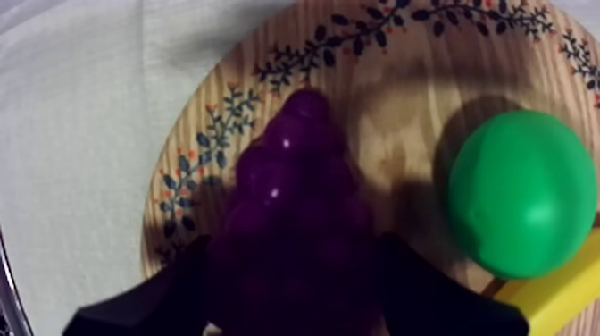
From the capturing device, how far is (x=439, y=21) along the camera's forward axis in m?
0.14

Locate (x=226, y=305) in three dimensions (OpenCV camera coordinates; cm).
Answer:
(-2.7, 4.5, 10.6)

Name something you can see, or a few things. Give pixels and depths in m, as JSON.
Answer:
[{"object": "round wooden board", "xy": [384, 63], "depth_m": 0.141}, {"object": "green pear", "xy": [522, 192], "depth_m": 0.095}]

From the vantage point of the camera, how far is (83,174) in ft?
0.51

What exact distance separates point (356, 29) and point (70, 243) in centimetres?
18.8

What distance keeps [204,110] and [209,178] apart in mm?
29

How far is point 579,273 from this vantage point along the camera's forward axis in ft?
0.38

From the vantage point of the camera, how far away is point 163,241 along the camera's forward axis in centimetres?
14.5

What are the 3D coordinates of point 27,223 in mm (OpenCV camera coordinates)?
(-177, 34, 163)

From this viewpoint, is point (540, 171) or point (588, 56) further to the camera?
point (588, 56)

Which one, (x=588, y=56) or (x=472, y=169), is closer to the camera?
(x=472, y=169)

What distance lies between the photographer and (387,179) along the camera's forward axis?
14.9cm

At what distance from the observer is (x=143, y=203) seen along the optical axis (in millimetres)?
156

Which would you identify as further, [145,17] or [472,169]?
[145,17]

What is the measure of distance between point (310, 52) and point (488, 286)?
13.9cm

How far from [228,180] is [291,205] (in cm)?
4.8

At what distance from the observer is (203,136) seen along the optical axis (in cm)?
14.2

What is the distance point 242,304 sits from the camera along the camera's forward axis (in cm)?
10.3
